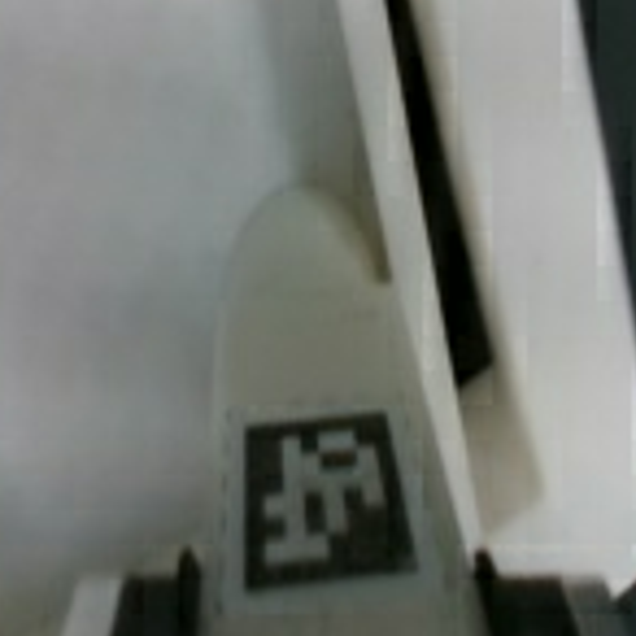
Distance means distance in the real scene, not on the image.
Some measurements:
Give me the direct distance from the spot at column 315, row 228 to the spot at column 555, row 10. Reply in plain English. The distance separating the spot at column 315, row 228 and the spot at column 555, row 10 is roughly 0.043 meters.
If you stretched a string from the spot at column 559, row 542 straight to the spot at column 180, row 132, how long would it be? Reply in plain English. The direct distance between the spot at column 559, row 542 and the spot at column 180, row 132 works out to 0.086 meters.
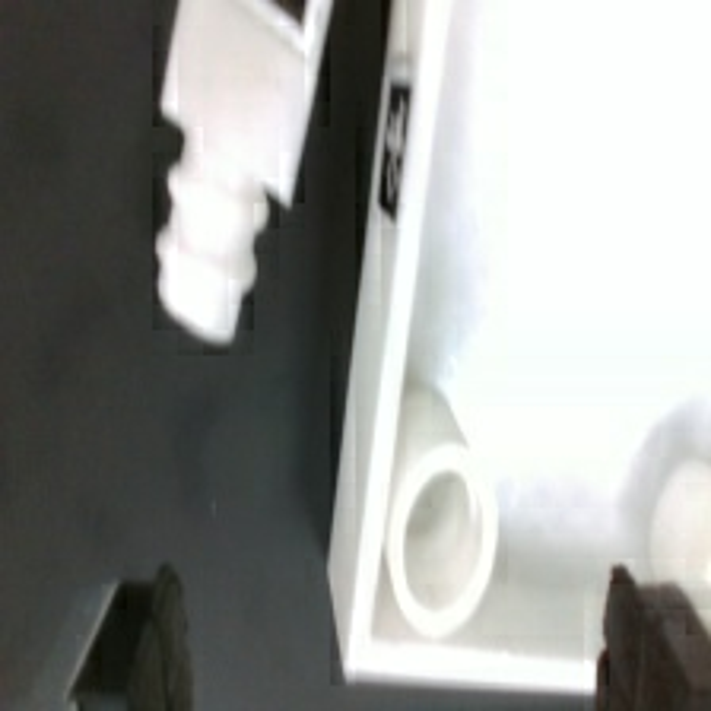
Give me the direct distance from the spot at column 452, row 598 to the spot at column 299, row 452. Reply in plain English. The distance separating the spot at column 452, row 598 and the spot at column 299, row 452 is roughly 0.054 meters.
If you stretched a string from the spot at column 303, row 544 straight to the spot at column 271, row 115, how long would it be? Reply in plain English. The direct distance between the spot at column 303, row 544 and the spot at column 271, row 115 works out to 0.083 meters.
